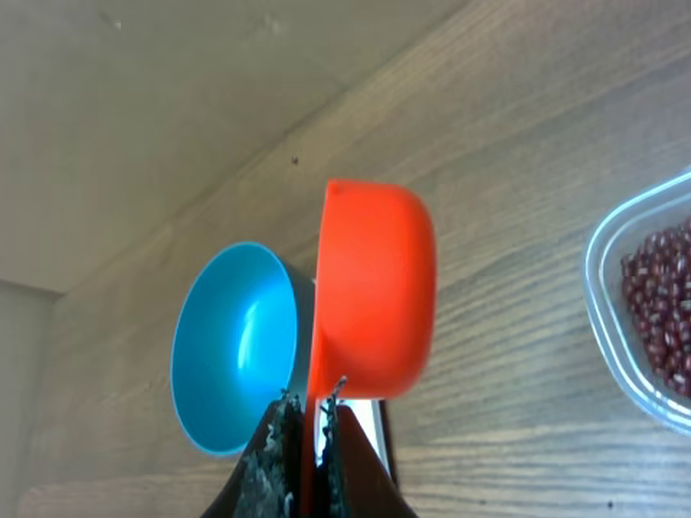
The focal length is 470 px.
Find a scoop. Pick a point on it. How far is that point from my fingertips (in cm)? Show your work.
Where the fingertips would meet: pixel (323, 428), depth ≈ 9.5 cm
Scoop: pixel (377, 261), depth ≈ 10.6 cm
Forward = object depth - fingertip depth = 10.6 - 9.5 = 1.1 cm
Right of the fingertips ≈ 1.2 cm
Down from the fingertips ≈ -3.4 cm
Total distance = sqrt(forward^2 + right^2 + down^2) = sqrt(1.1^2 + 1.2^2 + (-3.4)^2) = 3.8 cm
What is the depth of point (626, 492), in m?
0.256
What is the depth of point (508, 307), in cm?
32.9
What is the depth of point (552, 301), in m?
0.311
